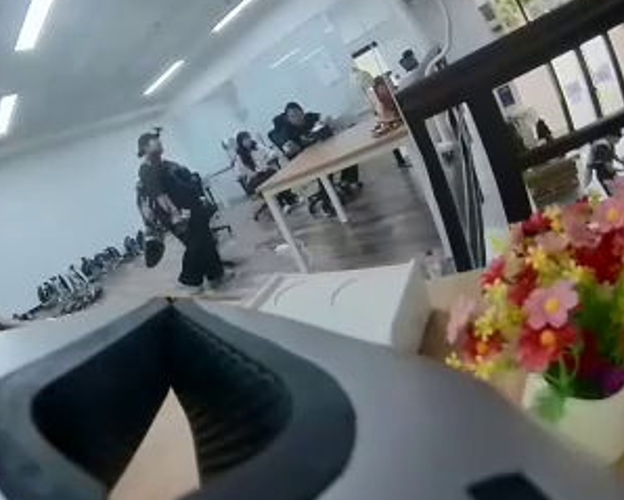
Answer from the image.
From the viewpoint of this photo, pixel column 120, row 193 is five hundred twenty-five centimetres away.
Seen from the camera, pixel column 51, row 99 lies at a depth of three hundred eighty centimetres.
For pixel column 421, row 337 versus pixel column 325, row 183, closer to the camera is pixel column 421, row 337.
